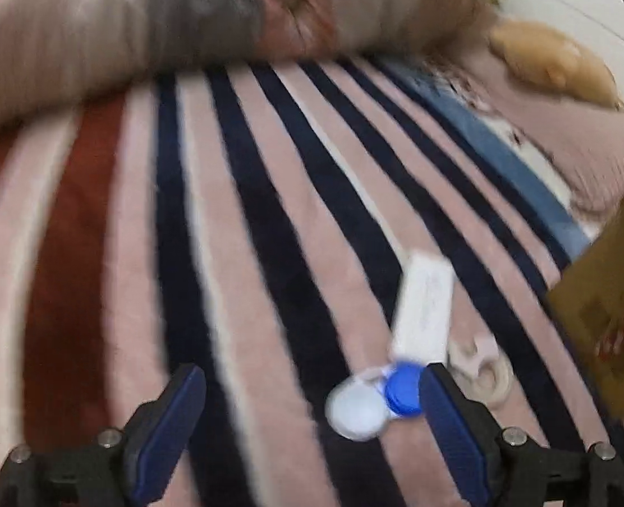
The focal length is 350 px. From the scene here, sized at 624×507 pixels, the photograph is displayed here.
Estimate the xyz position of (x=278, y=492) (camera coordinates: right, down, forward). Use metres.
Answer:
(-0.017, 0.117, 0.139)

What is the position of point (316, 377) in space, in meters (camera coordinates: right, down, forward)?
(0.003, 0.069, 0.183)

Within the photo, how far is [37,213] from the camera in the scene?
23.0 centimetres

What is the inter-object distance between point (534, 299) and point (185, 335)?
0.860 ft

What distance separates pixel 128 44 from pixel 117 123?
4.17 inches

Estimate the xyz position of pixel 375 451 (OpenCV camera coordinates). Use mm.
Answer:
(34, 104, 159)

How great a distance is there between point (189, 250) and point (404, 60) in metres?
0.557

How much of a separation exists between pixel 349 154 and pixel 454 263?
0.149 metres

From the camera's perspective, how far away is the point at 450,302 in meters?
0.211

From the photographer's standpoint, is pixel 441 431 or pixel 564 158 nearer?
pixel 441 431

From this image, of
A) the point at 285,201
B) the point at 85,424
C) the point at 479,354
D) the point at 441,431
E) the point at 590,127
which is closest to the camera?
the point at 441,431

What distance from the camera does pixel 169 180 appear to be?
274mm

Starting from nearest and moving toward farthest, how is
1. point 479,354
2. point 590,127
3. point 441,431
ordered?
point 441,431 → point 479,354 → point 590,127

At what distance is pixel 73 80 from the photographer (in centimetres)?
31.1

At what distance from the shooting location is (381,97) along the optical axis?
432 mm

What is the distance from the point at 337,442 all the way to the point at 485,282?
0.165m

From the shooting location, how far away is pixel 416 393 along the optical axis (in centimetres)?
16.4

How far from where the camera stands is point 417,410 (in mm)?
162

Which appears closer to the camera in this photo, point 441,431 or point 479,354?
point 441,431

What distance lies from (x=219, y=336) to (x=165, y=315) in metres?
0.037

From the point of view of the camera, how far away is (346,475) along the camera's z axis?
5.86 inches

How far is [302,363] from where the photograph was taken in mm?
187

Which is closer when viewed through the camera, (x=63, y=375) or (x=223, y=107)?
(x=63, y=375)
